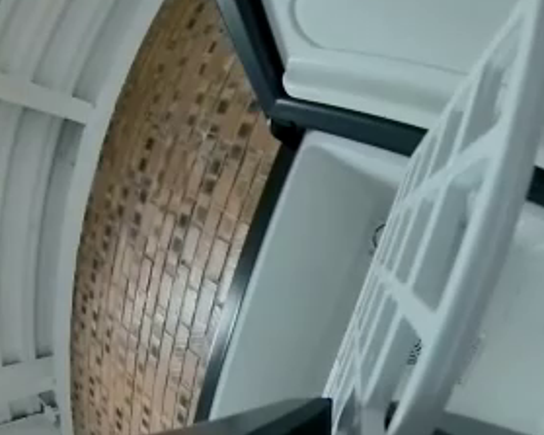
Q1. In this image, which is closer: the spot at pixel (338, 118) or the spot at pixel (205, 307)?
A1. The spot at pixel (338, 118)

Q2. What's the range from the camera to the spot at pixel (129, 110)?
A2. 119 cm

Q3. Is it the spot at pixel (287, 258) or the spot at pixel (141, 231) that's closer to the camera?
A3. The spot at pixel (287, 258)

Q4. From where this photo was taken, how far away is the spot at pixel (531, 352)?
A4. 26 cm

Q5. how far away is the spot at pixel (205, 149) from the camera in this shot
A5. 89 cm

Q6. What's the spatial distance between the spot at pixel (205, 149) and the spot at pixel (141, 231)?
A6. 38 cm

